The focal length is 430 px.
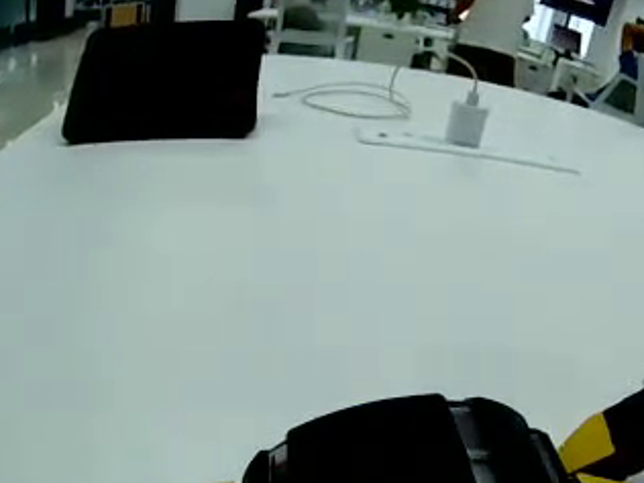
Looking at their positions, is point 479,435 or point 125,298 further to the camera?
point 125,298

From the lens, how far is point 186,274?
0.254 metres

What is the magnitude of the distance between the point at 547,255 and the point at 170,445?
11.36 inches

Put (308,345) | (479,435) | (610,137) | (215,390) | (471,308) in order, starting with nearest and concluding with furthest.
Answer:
(479,435) → (215,390) → (308,345) → (471,308) → (610,137)

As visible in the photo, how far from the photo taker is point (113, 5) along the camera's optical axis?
14.937 feet

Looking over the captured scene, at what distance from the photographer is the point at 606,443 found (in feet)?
0.394

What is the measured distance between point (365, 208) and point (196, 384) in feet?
0.649

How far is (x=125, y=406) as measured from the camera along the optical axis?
172mm

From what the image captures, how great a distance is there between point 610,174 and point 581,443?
1.725 ft

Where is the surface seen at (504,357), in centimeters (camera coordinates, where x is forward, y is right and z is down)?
(21.0, 9.6, 6.2)

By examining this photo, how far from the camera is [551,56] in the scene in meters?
3.072

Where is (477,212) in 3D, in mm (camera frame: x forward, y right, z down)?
(350, 131, -25)

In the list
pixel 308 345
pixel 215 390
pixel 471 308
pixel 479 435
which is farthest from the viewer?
pixel 471 308

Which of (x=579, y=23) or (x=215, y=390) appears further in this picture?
(x=579, y=23)

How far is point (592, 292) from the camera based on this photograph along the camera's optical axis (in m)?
0.265

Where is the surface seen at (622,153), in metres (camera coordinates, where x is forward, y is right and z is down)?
(0.630, 0.526, -0.171)

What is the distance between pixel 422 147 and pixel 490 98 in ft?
1.379

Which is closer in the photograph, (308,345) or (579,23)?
(308,345)

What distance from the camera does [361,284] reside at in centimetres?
25.6

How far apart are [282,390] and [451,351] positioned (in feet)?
0.295

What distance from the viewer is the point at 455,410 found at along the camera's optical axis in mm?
86

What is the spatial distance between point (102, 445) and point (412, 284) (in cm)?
19.5

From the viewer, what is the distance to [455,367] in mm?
204
